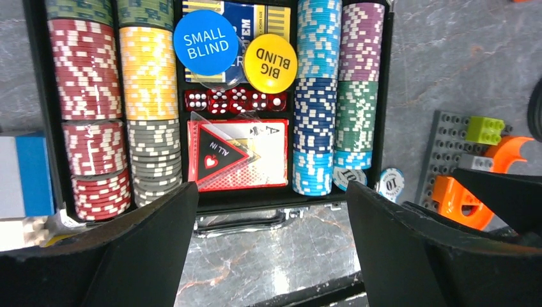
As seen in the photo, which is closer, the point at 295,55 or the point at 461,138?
the point at 295,55

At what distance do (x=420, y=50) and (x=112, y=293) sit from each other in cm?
36.2

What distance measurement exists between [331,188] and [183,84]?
17.1 cm

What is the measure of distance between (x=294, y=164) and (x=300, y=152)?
14mm

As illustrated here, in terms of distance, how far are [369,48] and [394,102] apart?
0.098 m

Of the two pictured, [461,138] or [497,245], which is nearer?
[497,245]

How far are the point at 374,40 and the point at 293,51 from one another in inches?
2.97

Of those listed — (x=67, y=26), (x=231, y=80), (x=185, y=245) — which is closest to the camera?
(x=185, y=245)

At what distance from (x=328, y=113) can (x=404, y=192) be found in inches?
7.03

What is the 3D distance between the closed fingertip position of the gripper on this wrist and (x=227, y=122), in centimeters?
11.4

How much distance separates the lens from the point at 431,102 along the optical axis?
339 mm

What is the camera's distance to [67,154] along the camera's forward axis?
0.701 feet

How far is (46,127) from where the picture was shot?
0.204 m

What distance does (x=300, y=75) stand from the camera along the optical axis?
0.248 meters

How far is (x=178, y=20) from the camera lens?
220mm

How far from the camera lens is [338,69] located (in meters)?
0.264

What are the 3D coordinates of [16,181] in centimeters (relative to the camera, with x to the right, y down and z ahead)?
(-19.6, 2.1, 20.8)

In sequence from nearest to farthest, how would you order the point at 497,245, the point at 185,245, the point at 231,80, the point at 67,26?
the point at 497,245 → the point at 185,245 → the point at 67,26 → the point at 231,80

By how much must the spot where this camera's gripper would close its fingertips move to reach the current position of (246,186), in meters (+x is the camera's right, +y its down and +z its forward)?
(-0.026, 0.012, 0.113)

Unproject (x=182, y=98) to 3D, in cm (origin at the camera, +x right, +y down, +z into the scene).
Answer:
(-7.9, -4.8, 23.4)

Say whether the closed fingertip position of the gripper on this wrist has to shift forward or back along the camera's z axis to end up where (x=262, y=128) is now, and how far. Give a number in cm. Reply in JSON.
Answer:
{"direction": "forward", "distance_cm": 10.6}

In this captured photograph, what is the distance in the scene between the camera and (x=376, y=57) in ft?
0.831

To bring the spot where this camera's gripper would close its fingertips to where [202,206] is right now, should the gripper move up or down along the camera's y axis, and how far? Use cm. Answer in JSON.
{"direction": "down", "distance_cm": 2.7}

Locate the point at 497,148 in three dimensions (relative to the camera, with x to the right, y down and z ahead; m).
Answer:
(0.286, -0.009, 0.353)

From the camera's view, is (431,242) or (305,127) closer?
(431,242)

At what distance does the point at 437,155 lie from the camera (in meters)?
0.346

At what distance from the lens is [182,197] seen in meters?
0.122
